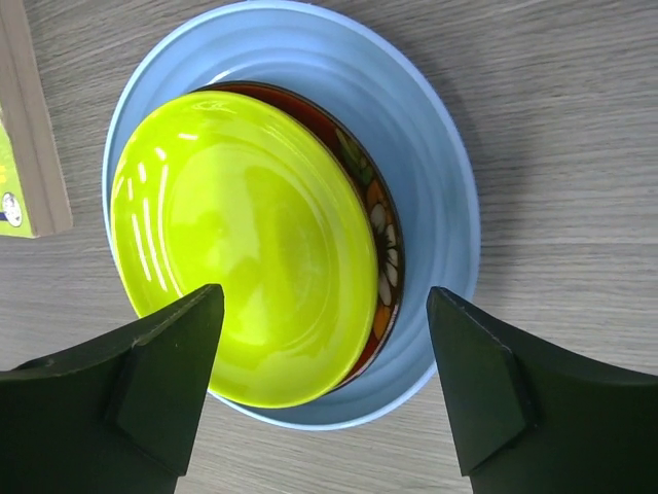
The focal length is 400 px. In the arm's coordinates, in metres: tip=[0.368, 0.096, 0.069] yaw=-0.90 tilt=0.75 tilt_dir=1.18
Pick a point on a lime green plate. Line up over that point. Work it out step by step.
Lime green plate: pixel (236, 237)
Going straight down, the gripper lands at: (340, 282)
Gap right in the picture ≈ -0.052 m
Gap up in the picture ≈ 0.013 m
Picture right, in the arm's axes = (cos(yaw), sin(yaw)) = (cos(-0.90), sin(-0.90)) = (0.622, -0.783)
Picture up, in the arm's axes = (-sin(yaw), cos(yaw)) = (0.783, 0.622)
Move = gap right × picture right + gap up × picture up = -0.052 × (0.622, -0.783) + 0.013 × (0.783, 0.622) = (-0.022, 0.049) m
Target = tip + move = (0.368, 0.096) + (-0.022, 0.049) = (0.346, 0.145) m
Distance to move = √((-0.022)² + 0.049²) = 0.054 m
Lined up to begin with (within 0.02 m)? 0.054 ≥ 0.02, so no
